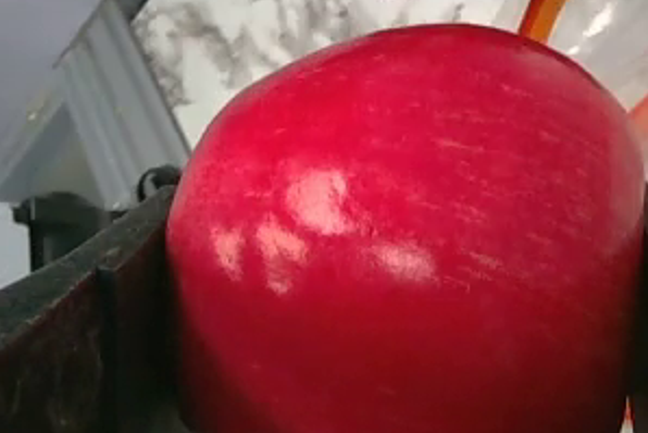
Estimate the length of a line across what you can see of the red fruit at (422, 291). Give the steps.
Actual size ≈ 6.2 cm
Opposite edges: (177, 291), (636, 291)
Size in pixels = 636 − 177 = 459 px
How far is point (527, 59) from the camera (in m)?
0.121
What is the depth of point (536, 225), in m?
0.106
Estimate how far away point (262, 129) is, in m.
0.114
